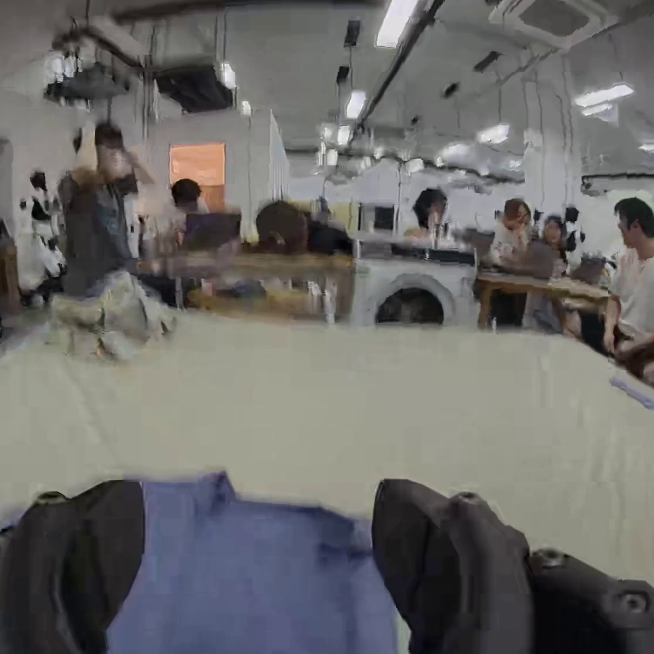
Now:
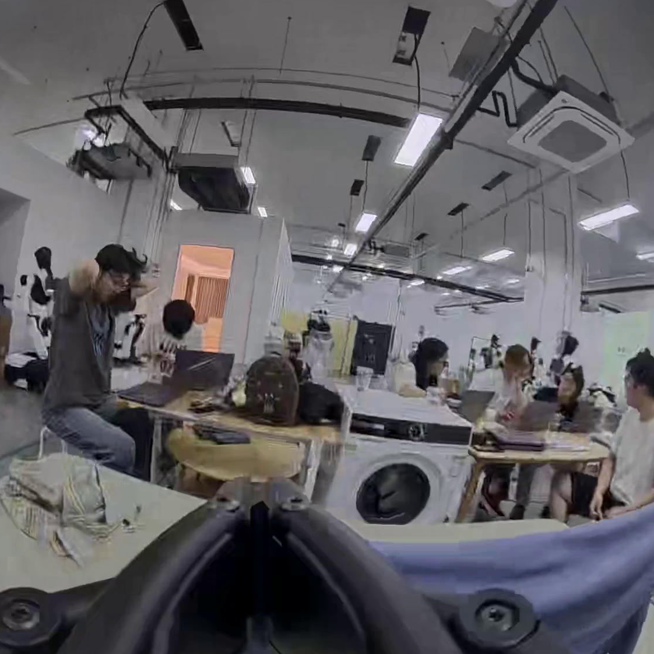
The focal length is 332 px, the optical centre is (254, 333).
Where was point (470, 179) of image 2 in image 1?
[459, 60]
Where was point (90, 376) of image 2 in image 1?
[108, 256]
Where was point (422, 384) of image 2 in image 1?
[424, 225]
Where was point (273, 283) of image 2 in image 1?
[269, 172]
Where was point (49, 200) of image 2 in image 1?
[31, 134]
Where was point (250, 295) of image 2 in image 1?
[247, 188]
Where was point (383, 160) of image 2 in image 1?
[365, 44]
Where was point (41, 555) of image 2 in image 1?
[86, 363]
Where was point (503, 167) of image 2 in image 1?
[492, 47]
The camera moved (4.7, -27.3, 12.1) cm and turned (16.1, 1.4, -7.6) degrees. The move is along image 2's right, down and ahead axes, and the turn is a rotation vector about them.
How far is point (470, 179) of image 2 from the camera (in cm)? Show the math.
Same point in image 1: (459, 60)
Lens distortion: too large to triangulate
Estimated depth ≈ 609.4 cm
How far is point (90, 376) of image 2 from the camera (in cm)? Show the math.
Same point in image 1: (108, 256)
Lens distortion: too large to triangulate
Estimated depth ≈ 141.7 cm
